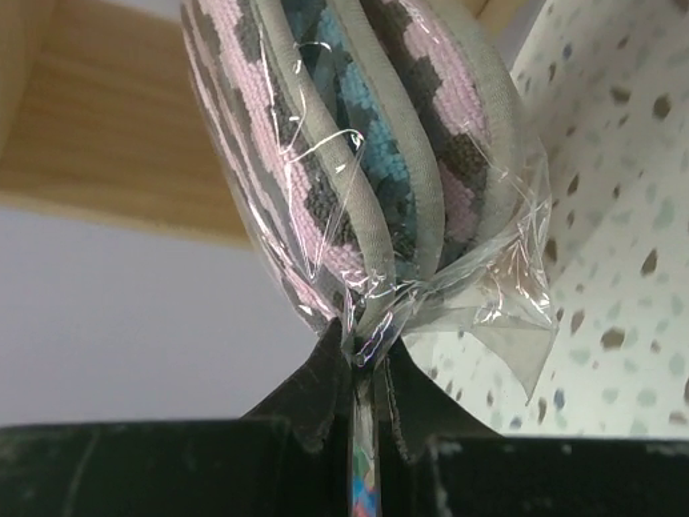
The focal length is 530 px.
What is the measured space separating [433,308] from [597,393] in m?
0.324

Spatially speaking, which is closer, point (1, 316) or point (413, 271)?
point (413, 271)

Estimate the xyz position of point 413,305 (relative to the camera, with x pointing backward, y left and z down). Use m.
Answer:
(-0.116, -0.015, 0.010)

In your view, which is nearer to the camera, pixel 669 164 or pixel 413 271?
pixel 413 271

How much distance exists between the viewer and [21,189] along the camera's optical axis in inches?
12.17

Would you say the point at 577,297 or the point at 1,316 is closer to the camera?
the point at 577,297

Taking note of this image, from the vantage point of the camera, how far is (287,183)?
0.382 ft

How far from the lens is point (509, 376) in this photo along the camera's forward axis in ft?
1.553

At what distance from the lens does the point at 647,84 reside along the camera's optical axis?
0.389 meters

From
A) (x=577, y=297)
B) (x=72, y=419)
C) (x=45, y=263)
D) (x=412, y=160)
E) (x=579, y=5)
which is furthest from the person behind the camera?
(x=72, y=419)

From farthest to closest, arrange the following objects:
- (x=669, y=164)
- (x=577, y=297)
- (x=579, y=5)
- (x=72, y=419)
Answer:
(x=72, y=419) > (x=579, y=5) > (x=577, y=297) > (x=669, y=164)

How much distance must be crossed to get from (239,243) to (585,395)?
0.283m

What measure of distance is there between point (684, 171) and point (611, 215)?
0.209 ft

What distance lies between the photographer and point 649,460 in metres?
0.031

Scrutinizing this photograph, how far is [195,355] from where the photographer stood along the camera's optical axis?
75.9 centimetres

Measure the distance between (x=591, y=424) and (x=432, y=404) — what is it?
1.170 ft

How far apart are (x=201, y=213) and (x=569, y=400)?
1.025 feet

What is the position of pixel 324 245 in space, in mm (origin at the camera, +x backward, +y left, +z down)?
(-114, 4, -3)

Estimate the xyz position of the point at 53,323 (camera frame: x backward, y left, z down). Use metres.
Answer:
(-0.671, 0.365, 0.082)

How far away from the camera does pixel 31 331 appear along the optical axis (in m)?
0.670

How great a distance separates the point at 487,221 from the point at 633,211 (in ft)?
1.065

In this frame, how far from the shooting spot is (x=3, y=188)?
1.001ft

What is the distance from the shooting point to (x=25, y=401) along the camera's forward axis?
0.746 meters
